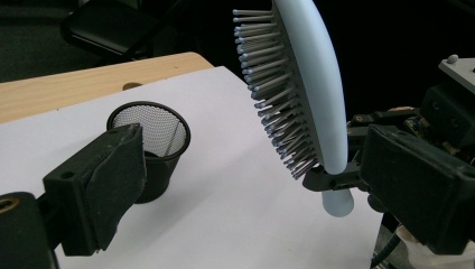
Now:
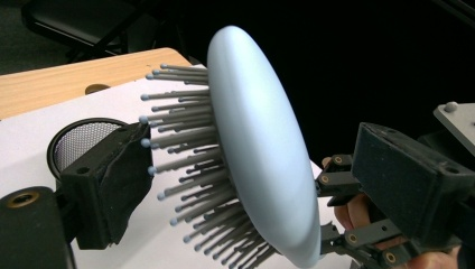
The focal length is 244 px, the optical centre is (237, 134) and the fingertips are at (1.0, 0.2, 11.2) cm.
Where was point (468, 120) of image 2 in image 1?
[469, 68]
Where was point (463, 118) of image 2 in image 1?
[465, 66]
